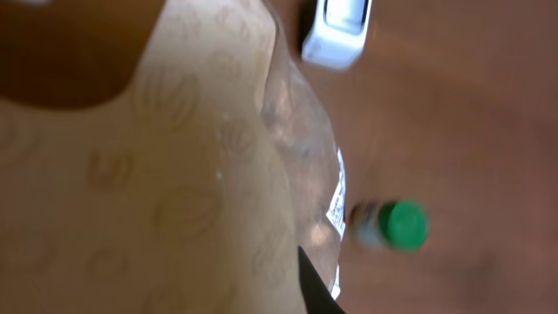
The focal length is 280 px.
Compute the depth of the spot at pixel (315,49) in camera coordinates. 43.3 cm.
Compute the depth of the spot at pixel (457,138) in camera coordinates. 52.9 cm.
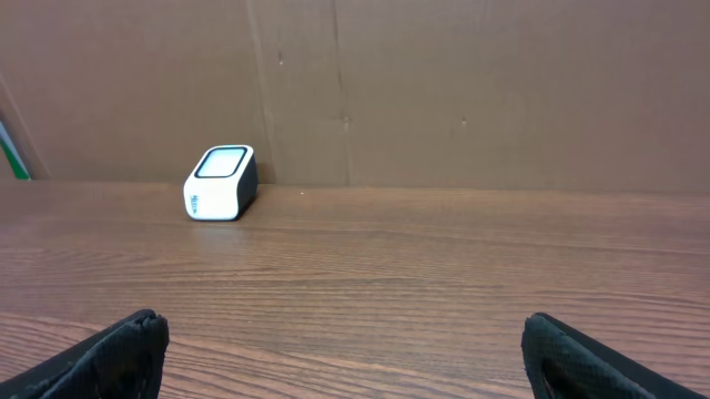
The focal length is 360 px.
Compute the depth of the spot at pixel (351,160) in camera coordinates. 64.0 cm.
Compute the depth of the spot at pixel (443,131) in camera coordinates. 58.0 cm.
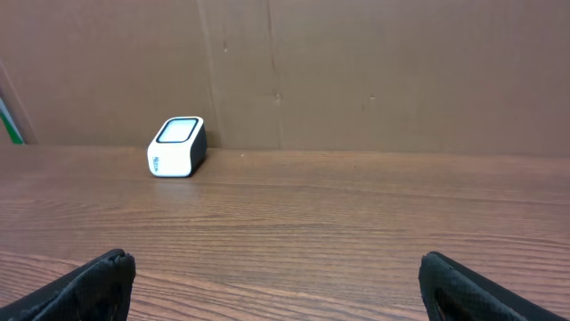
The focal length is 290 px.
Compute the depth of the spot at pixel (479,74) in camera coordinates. 50.3 cm.
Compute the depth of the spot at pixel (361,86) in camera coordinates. 56.2 cm.
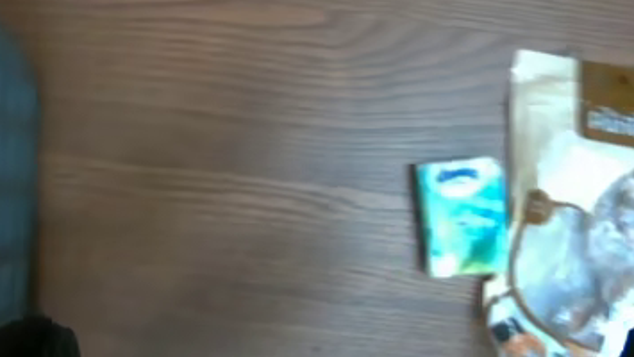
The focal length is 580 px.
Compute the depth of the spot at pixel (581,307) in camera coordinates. 37.5 cm.
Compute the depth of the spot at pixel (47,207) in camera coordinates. 39.9 cm.
